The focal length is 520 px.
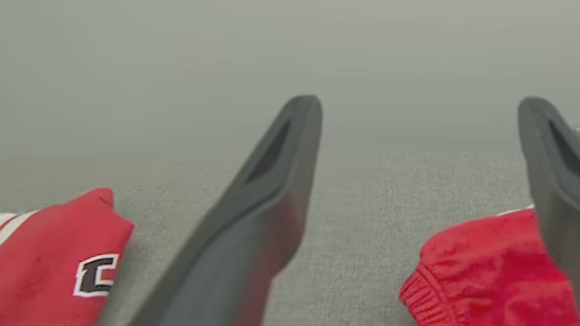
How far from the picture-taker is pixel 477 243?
246 mm

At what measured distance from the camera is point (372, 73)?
2.191ft

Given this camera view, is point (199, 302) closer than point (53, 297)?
Yes

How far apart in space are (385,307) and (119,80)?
58.3 centimetres

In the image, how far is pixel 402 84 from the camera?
2.185ft

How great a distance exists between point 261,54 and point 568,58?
39.6 cm

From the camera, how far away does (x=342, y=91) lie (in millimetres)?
692

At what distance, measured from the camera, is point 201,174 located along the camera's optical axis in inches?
16.49

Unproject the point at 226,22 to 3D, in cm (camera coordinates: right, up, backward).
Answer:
(-7.8, 17.5, -67.8)

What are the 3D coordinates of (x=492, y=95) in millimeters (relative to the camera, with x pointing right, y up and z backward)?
(260, 84, -643)

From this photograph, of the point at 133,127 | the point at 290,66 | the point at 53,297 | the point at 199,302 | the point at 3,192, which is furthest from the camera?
the point at 133,127

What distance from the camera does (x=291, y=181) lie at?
0.086 m

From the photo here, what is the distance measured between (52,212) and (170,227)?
6.3cm

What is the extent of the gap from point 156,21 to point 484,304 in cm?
58.2

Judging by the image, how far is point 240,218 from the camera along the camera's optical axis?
0.080 m

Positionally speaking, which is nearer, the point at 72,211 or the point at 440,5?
the point at 72,211

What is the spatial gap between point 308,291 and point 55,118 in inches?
24.68

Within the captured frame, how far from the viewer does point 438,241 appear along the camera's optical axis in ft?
0.839

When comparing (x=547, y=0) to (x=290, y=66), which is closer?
(x=547, y=0)

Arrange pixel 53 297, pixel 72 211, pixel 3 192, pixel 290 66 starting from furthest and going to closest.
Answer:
pixel 290 66 > pixel 3 192 > pixel 72 211 > pixel 53 297

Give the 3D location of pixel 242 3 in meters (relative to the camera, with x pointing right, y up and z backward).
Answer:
(-0.059, 0.196, -0.658)

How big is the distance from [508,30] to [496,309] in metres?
0.459

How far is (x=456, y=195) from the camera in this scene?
350 millimetres
